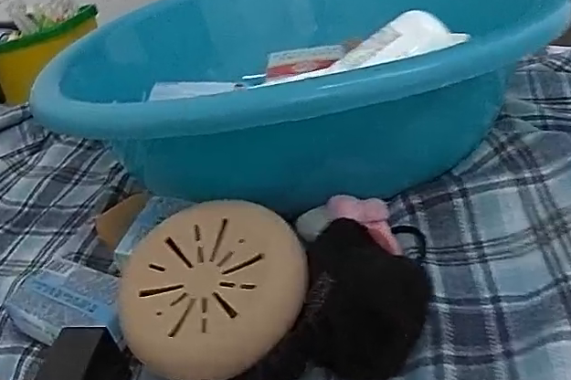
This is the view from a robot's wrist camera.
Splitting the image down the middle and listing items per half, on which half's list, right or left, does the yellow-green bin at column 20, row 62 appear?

Left

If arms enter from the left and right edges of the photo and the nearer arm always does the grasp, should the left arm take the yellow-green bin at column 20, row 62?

Yes

